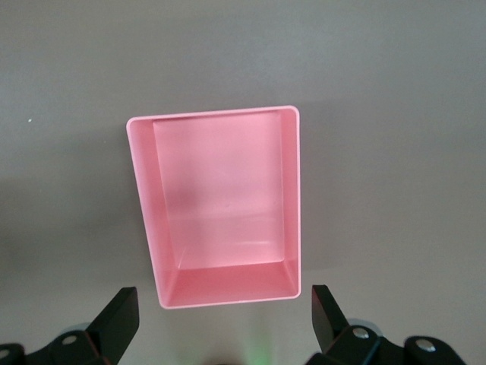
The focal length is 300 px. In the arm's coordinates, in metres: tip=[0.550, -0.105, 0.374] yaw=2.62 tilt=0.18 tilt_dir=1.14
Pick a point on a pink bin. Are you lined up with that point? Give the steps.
Pink bin: at (218, 172)
Where the gripper would land: (232, 156)
Gap right in the picture ≈ -0.026 m
Gap up in the picture ≈ -0.030 m
Picture right, in the arm's axes = (cos(yaw), sin(yaw)) = (cos(2.62), sin(2.62)) = (-0.867, 0.498)
Picture up, in the arm's axes = (-sin(yaw), cos(yaw)) = (-0.498, -0.867)
Move = gap right × picture right + gap up × picture up = -0.026 × (-0.867, 0.498) + (-0.030) × (-0.498, -0.867) = (0.037, 0.013) m
New position = tip + move = (0.550, -0.105) + (0.037, 0.013) = (0.587, -0.092) m
Distance to move = √(0.037² + 0.013²) = 0.039 m
Lined up (within 0.02 m)? 0.039 ≥ 0.02, so no
